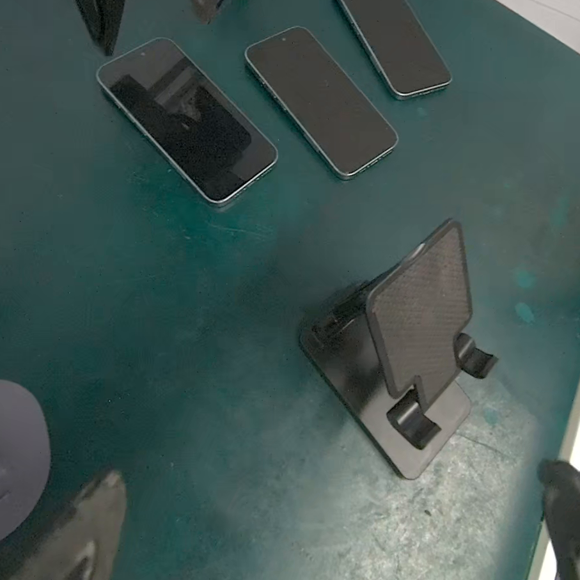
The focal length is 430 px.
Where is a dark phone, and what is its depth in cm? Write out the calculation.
Pixel: (307, 82)
Opposite edges: (269, 37), (373, 162)
Apparent size = sqrt((373 - 269)**2 + (162 - 37)**2) = 163 px
Physical size ~ 14.5 cm
Depth = focal length * physical size / apparent size = 430 * 14.5 / 163 = 38.3 cm
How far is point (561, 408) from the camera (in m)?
0.32
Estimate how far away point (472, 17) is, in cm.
47.9
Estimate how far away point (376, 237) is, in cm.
34.2
